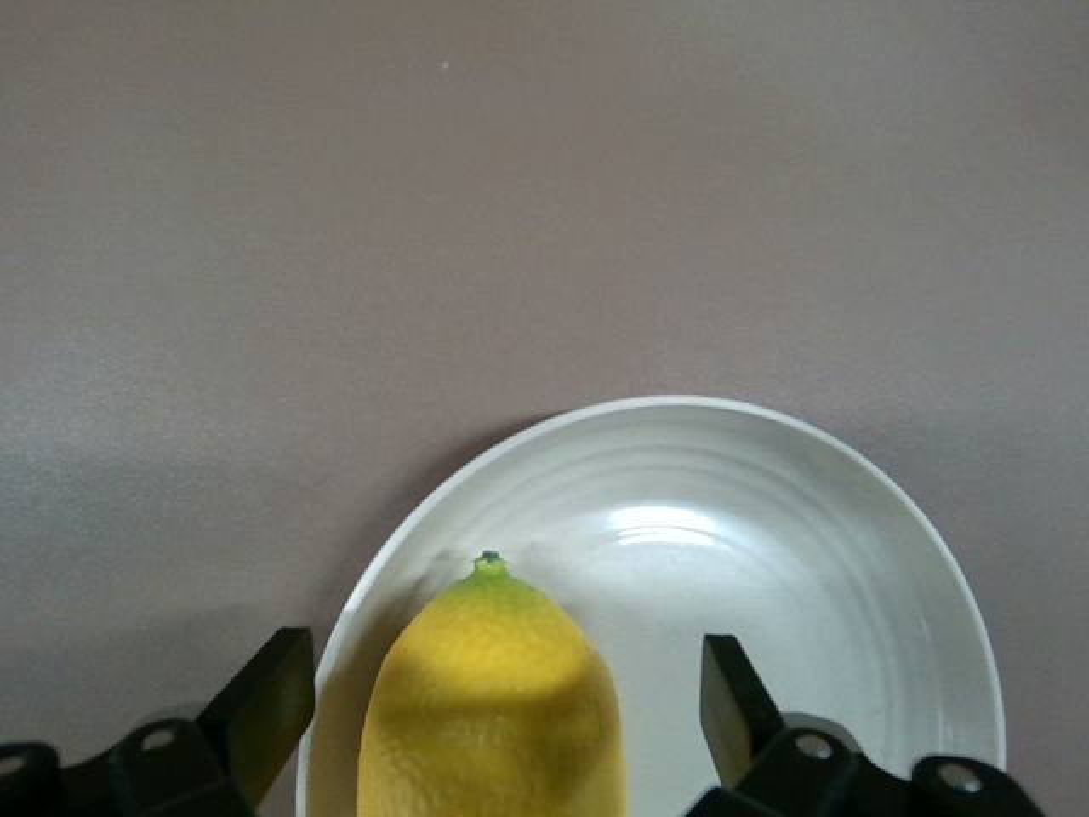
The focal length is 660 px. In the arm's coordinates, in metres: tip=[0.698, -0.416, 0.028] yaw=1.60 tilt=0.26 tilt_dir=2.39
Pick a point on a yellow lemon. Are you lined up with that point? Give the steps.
Yellow lemon: pixel (494, 714)
Spot straight below the gripper: (508, 665)
Offset right in the image ≈ -0.006 m
Offset up in the image ≈ -0.001 m
Image right, in the arm's axes = (cos(yaw), sin(yaw)) = (cos(1.60), sin(1.60)) = (-0.029, 1.000)
Image up, in the arm's axes = (-sin(yaw), cos(yaw)) = (-1.000, -0.029)
Move = offset right × image right + offset up × image up = -0.006 × (-0.029, 1.000) + (-0.001) × (-1.000, -0.029) = (0.001, -0.006) m
Goal = tip + move = (0.698, -0.416) + (0.001, -0.006) = (0.699, -0.422) m
Length of the move = √(0.001² + (-0.006)²) = 0.006 m
Lined up (within 0.02 m)? 0.006 < 0.02, so yes
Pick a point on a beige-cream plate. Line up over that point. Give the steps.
Beige-cream plate: pixel (785, 545)
Spot straight below the gripper: (508, 665)
Offset right in the image ≈ 0.087 m
Offset up in the image ≈ 0.025 m
Image right, in the arm's axes = (cos(yaw), sin(yaw)) = (cos(1.60), sin(1.60)) = (-0.029, 1.000)
Image up, in the arm's axes = (-sin(yaw), cos(yaw)) = (-1.000, -0.029)
Move = offset right × image right + offset up × image up = 0.087 × (-0.029, 1.000) + 0.025 × (-1.000, -0.029) = (-0.028, 0.086) m
Goal = tip + move = (0.698, -0.416) + (-0.028, 0.086) = (0.670, -0.330) m
Length of the move = √((-0.028)² + 0.086²) = 0.090 m
Already lined up (within 0.02 m)? 0.090 ≥ 0.02, so no
